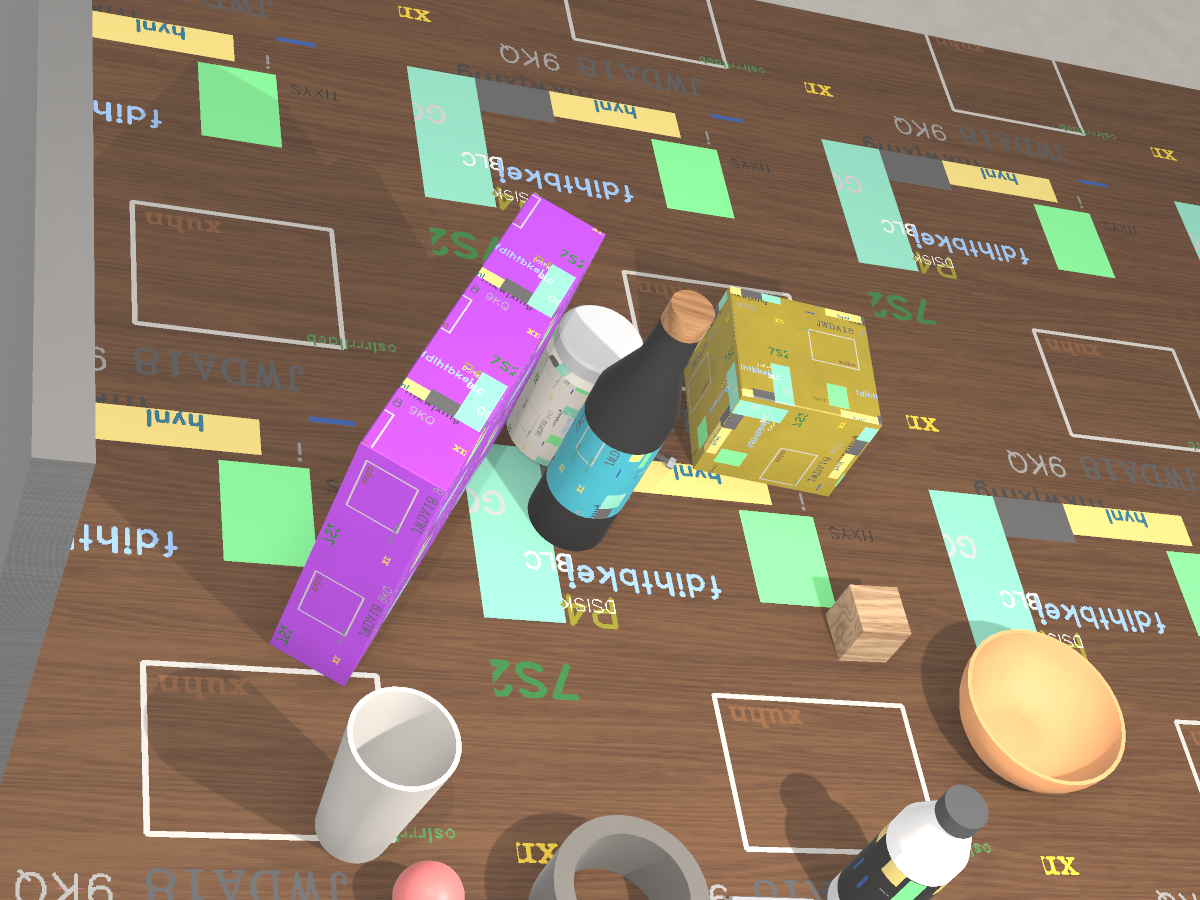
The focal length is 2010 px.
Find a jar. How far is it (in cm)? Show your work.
Position in the image: (568, 377)
Edges: (514, 443), (616, 312)
Apparent size = sqrt((616 - 514)**2 + (443 - 312)**2) = 166 px
Actual size ~ 12.3 cm
Distance = focal length * actual size / apparent size = 2010 * 12.3 / 166 = 148.9 cm
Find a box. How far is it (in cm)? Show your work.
Position in the image: (781, 393)
Edges: (765, 483), (802, 303)
Apparent size = sqrt((802 - 765)**2 + (483 - 303)**2) = 184 px
Actual size ~ 13.9 cm
Distance = focal length * actual size / apparent size = 2010 * 13.9 / 184 = 151.8 cm
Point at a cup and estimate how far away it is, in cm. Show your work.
Position in the image: (396, 753)
Edges: (342, 741), (419, 809)
Apparent size = sqrt((419 - 342)**2 + (809 - 741)**2) = 103 px
Actual size ~ 6.1 cm
Distance = focal length * actual size / apparent size = 2010 * 6.1 / 103 = 119.0 cm
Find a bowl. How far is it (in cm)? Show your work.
Position in the image: (1040, 713)
Edges: (966, 665), (1116, 765)
Apparent size = sqrt((1116 - 966)**2 + (765 - 665)**2) = 180 px
Actual size ~ 12.9 cm
Distance = focal length * actual size / apparent size = 2010 * 12.9 / 180 = 144.1 cm
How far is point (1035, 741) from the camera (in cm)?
146.3
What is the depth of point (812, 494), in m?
1.539
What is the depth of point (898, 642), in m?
1.441
